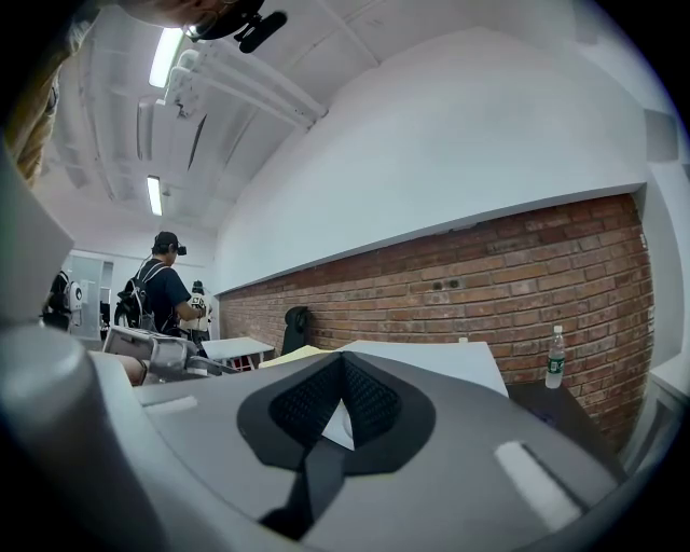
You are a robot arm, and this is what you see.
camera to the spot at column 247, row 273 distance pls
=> approximately 1.68 m
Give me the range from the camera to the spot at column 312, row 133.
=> approximately 1.20 m
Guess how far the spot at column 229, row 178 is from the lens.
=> approximately 2.01 m
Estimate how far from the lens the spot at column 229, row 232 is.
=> approximately 2.58 m
